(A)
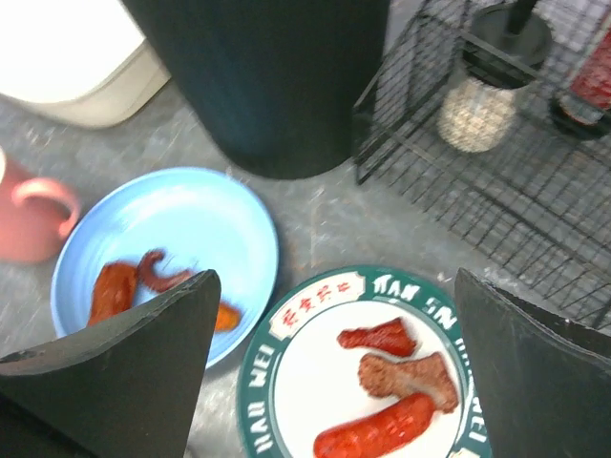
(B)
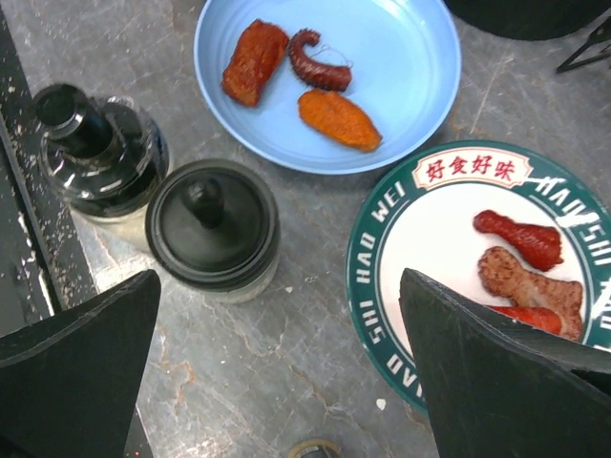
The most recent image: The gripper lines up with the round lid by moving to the left.
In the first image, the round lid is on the right.
